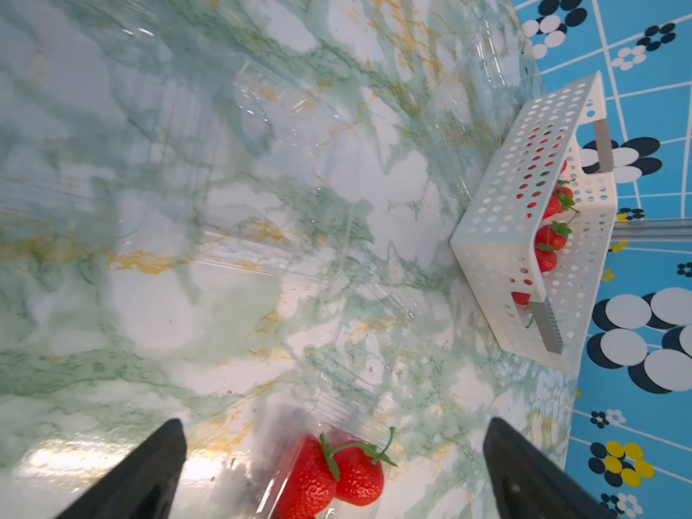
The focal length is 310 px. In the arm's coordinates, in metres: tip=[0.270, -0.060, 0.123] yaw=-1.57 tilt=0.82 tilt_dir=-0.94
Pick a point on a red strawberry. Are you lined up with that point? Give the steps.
Red strawberry: at (309, 490)
Going straight down, the gripper lands at: (204, 350)
Error right in the picture ≈ 0.055 m
Error up in the picture ≈ -0.090 m
Picture right, in the arm's axes = (cos(yaw), sin(yaw)) = (cos(-1.57), sin(-1.57)) = (0.001, -1.000)
Picture up, in the arm's axes = (-sin(yaw), cos(yaw)) = (1.000, 0.001)
Move = error right * picture right + error up * picture up = 0.055 * (0.001, -1.000) + (-0.090) * (1.000, 0.001) = (-0.090, -0.055) m
Target = tip + move = (0.270, -0.060) + (-0.090, -0.055) = (0.180, -0.115) m
Distance to move = sqrt((-0.090)^2 + (-0.055)^2) = 0.105 m
Lined up (within 0.02 m)? 0.105 >= 0.02, so no
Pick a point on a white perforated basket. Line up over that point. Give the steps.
White perforated basket: at (494, 237)
Going straight down, the gripper lands at: (204, 350)
Error right in the picture ≈ 0.251 m
Error up in the picture ≈ 0.065 m
Picture right, in the arm's axes = (cos(yaw), sin(yaw)) = (cos(-1.57), sin(-1.57)) = (0.001, -1.000)
Picture up, in the arm's axes = (-sin(yaw), cos(yaw)) = (1.000, 0.001)
Move = error right * picture right + error up * picture up = 0.251 * (0.001, -1.000) + 0.065 * (1.000, 0.001) = (0.065, -0.251) m
Target = tip + move = (0.270, -0.060) + (0.065, -0.251) = (0.335, -0.311) m
Distance to move = sqrt(0.065^2 + (-0.251)^2) = 0.259 m
Lined up before moving (within 0.02 m)? 0.259 >= 0.02, so no
